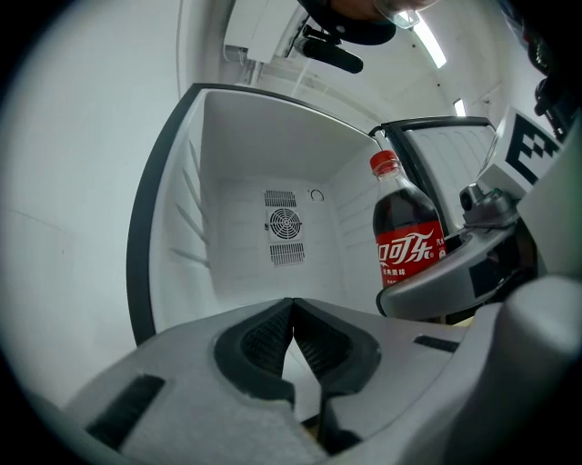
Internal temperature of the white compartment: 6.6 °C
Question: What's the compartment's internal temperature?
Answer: The compartment's internal temperature is 6.6 °C.

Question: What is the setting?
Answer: It is an indoor space with white walls and bright ceiling lights.

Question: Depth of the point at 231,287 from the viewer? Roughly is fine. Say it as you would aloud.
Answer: Twenty-six centimetres.

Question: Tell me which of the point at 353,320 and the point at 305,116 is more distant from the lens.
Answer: The point at 305,116.

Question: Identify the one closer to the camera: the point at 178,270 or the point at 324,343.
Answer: The point at 324,343.

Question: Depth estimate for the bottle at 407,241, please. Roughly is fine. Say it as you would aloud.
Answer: Nine centimetres.

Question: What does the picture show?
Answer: A fisheye view past gripper jaws shows a bottle with a red cap and red label held in front of a white compartment with a round vent in its back wall.

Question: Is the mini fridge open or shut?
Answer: Open

